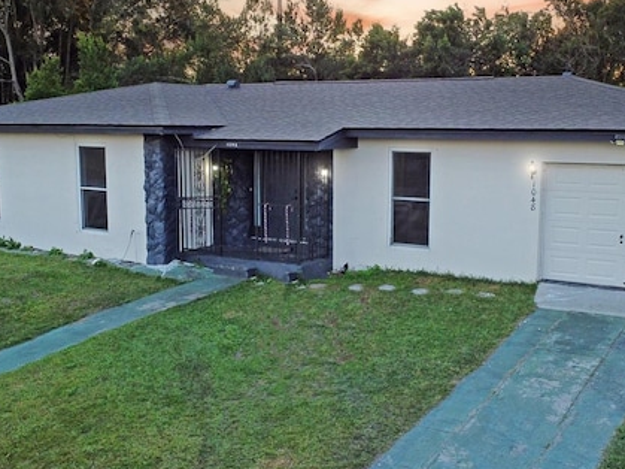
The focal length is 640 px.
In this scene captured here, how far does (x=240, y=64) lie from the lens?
2839cm

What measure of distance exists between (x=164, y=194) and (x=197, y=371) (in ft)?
17.9

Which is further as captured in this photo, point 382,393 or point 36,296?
point 36,296

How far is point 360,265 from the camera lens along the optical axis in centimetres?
1109

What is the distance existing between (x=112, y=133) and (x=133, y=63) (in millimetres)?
14803

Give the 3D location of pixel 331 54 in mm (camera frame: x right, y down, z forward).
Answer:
(895, -8196, 29097)

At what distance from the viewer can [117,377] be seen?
6498 mm

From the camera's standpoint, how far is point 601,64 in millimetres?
24841

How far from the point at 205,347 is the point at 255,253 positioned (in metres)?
4.55

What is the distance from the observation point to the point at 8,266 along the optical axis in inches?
457

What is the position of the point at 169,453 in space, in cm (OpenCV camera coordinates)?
(-107, 164, 494)

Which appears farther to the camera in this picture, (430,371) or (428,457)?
(430,371)

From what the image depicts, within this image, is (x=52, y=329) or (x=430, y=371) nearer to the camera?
(x=430, y=371)

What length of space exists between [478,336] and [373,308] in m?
1.72

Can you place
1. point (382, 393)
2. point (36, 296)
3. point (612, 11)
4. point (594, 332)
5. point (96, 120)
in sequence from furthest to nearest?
point (612, 11) → point (96, 120) → point (36, 296) → point (594, 332) → point (382, 393)

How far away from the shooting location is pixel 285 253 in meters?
11.7

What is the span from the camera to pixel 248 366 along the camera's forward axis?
6694 millimetres

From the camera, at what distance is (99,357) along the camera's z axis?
23.3ft

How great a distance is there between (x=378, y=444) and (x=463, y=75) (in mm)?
23364

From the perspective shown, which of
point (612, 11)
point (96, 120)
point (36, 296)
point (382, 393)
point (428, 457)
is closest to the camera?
point (428, 457)

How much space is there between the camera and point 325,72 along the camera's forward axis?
2808cm

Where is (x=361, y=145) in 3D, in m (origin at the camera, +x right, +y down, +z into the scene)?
(0.84, -1.50, 10.78)

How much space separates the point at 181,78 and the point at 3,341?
19976 mm
